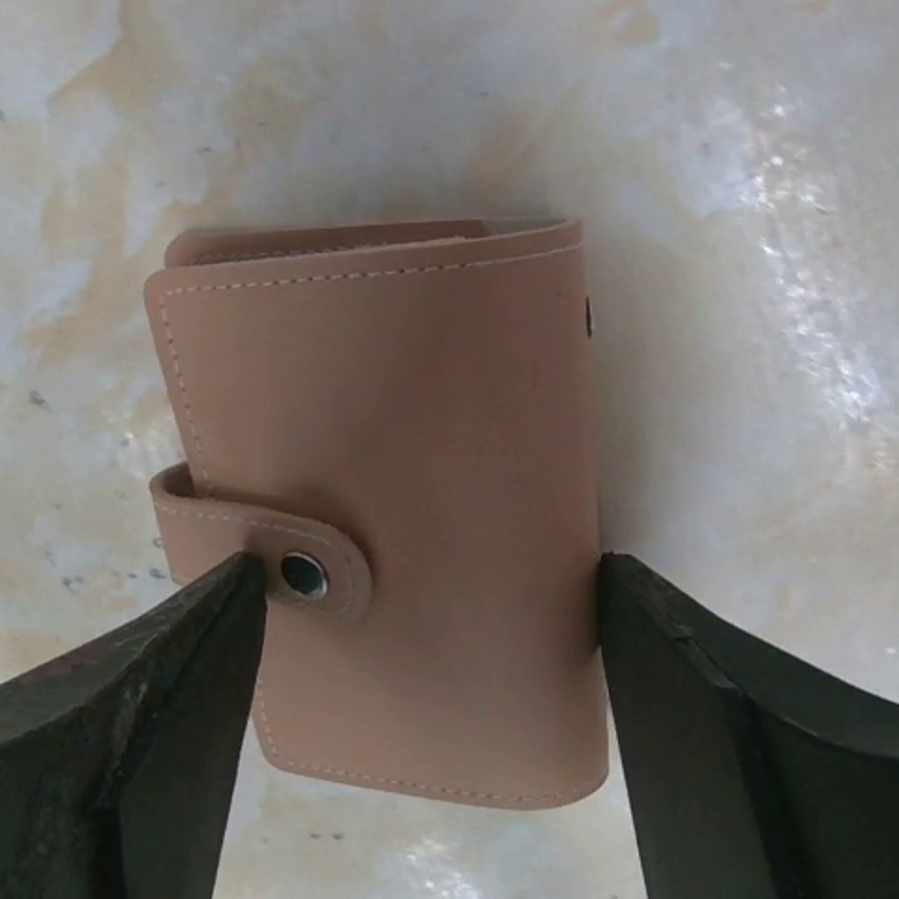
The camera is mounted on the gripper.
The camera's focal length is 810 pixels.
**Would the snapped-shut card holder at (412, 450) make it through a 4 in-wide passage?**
yes

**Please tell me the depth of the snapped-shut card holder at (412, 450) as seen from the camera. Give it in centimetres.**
12.7

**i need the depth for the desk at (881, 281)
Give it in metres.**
0.133

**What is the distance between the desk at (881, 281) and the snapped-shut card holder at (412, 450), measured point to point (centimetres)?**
8.2

